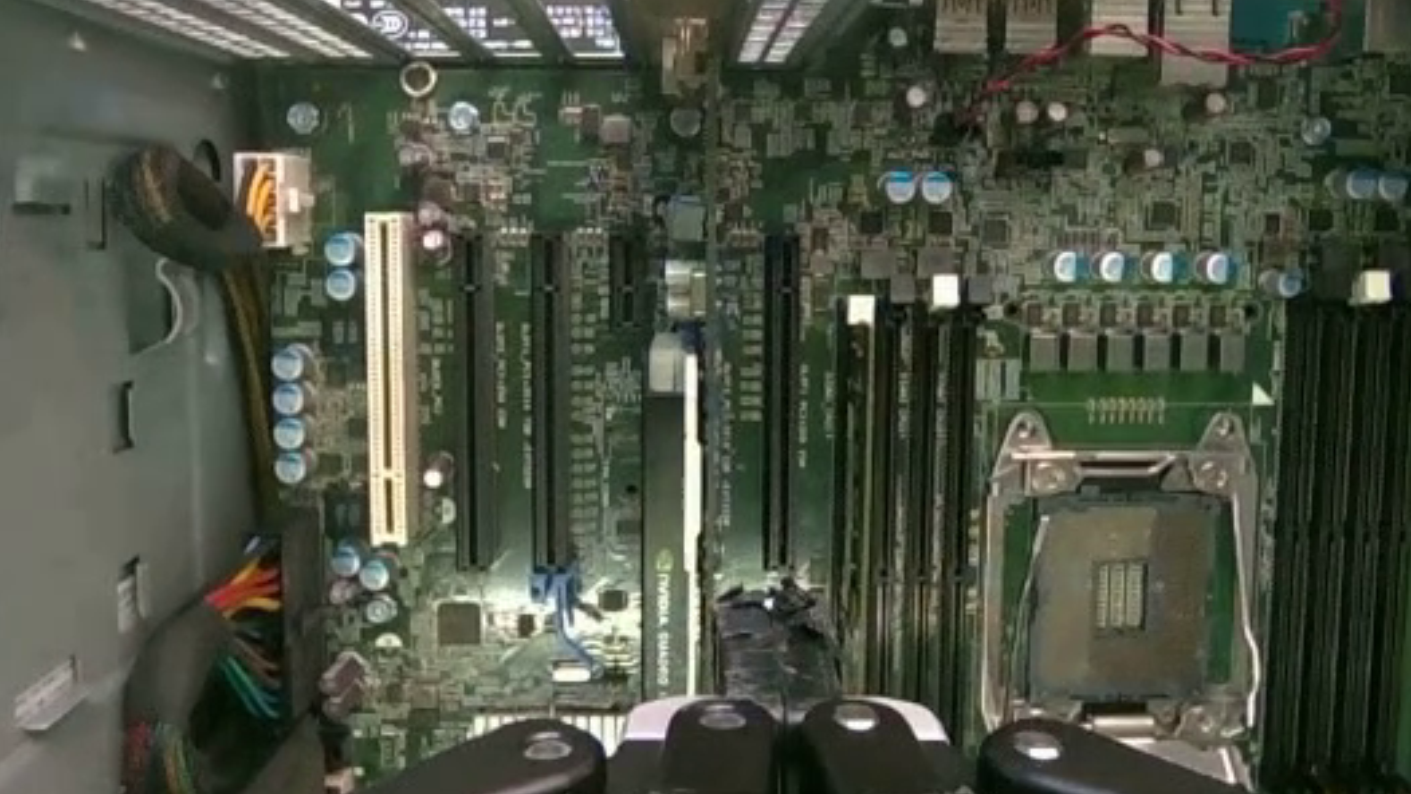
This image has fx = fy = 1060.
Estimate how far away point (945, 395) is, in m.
0.285
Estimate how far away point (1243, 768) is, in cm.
28.9
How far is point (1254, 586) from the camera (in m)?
0.294
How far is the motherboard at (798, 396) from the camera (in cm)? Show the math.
Physical span: about 27.0 cm
Edge pixels: (280, 410), (1283, 383)
Span in the image = sqrt((1283 - 280)^2 + (410 - 383)^2) = 1003 px
Depth = focal length * physical span / span in the image = 1060 * 27.0 / 1003 = 28.5 cm
